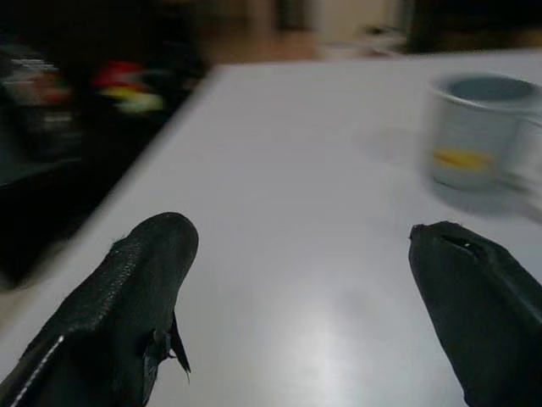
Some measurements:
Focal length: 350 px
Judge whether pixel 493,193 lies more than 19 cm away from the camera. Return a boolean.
true
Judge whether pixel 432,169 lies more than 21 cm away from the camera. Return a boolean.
true
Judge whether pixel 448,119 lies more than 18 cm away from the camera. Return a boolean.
true
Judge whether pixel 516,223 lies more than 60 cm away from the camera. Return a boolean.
false
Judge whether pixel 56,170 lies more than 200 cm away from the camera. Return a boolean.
false
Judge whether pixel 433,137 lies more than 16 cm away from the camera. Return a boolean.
true
